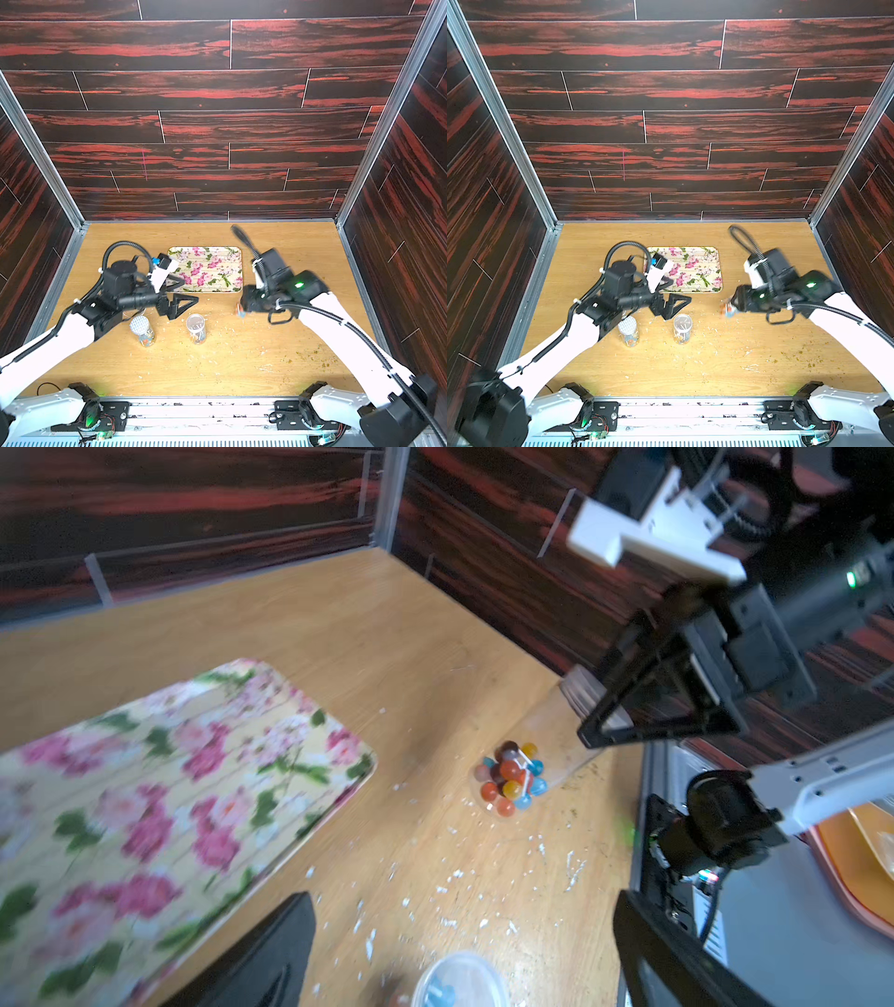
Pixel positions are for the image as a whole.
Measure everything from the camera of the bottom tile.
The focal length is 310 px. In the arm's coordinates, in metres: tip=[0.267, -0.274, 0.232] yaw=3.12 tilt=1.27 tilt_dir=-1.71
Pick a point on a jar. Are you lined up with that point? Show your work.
Jar: at (547, 747)
Spot straight below the gripper: (360, 1000)
Offset right in the picture ~ 0.084 m
Offset up in the picture ~ 0.122 m
Picture right, in the arm's axes = (cos(yaw), sin(yaw)) = (cos(3.12), sin(3.12)) = (-1.000, 0.022)
Picture up, in the arm's axes = (-sin(yaw), cos(yaw)) = (-0.022, -1.000)
Move = offset right * picture right + offset up * picture up = 0.084 * (-1.000, 0.022) + 0.122 * (-0.022, -1.000) = (-0.087, -0.120) m
Goal = tip + move = (0.267, -0.274) + (-0.087, -0.120) = (0.180, -0.394) m
Distance to move = sqrt((-0.087)**2 + (-0.120)**2) = 0.148 m
Lined up (within 0.02 m)? 0.148 >= 0.02, so no
